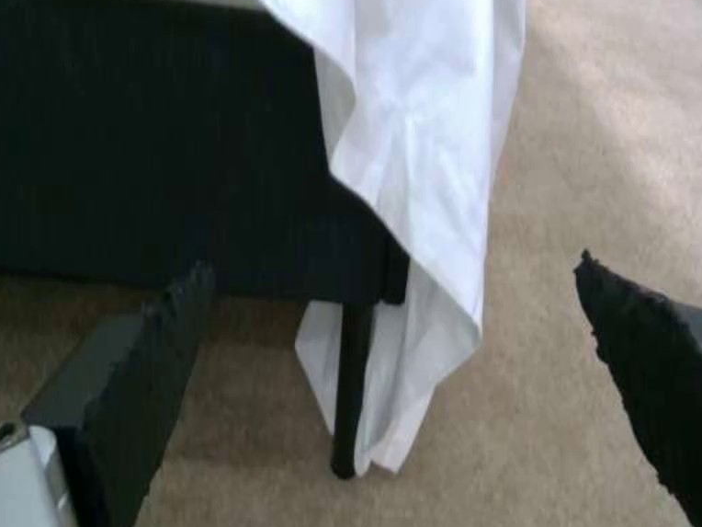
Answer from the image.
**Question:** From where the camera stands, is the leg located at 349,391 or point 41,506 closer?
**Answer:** point 41,506

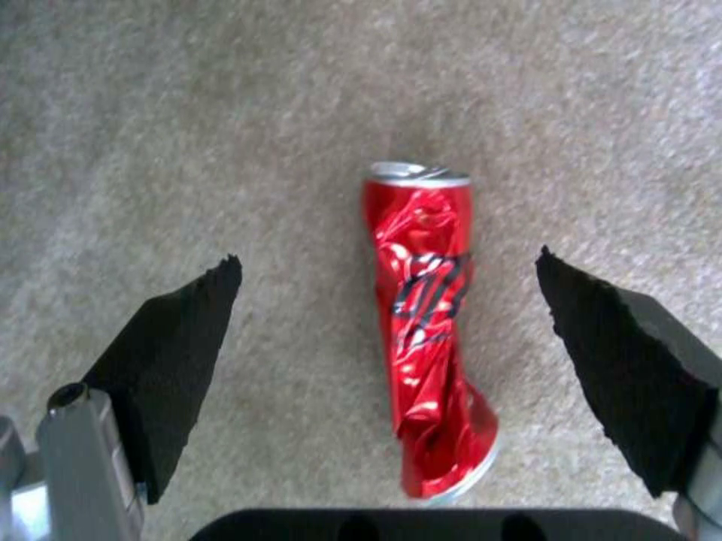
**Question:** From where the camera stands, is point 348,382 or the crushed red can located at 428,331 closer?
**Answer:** the crushed red can located at 428,331

